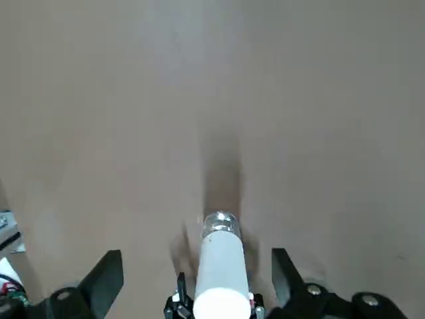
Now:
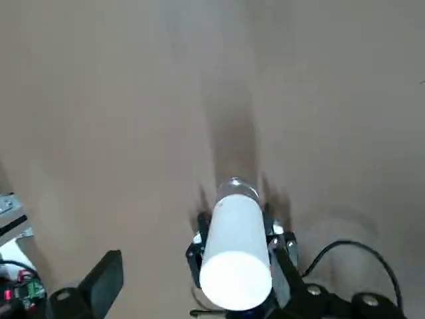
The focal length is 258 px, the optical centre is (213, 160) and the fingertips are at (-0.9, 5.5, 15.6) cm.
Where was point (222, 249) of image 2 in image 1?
[213, 285]
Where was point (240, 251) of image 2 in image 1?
[228, 288]
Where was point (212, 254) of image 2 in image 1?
[204, 289]
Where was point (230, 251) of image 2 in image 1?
[219, 288]
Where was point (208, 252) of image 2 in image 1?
[200, 287]
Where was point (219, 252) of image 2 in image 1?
[210, 287]
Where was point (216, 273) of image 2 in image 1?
[208, 308]
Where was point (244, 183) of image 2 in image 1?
[230, 219]
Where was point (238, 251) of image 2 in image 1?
[226, 288]
